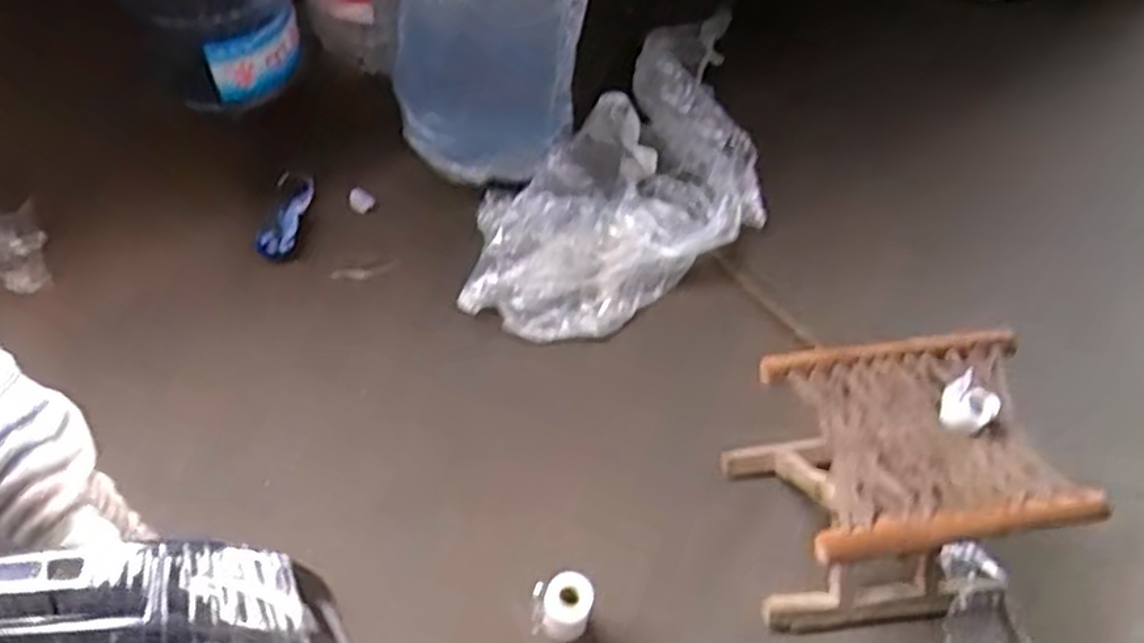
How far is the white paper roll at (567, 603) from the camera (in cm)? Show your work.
Opposite edges: (567, 570), (567, 642)
Actual span ≈ 8.7 cm
Span in pixels = 642 - 570 = 72 px
Focal length ≈ 880 px
Distance from the camera = focal length * actual span / span in pixels = 880 * 8.7 / 72 = 106.3 cm
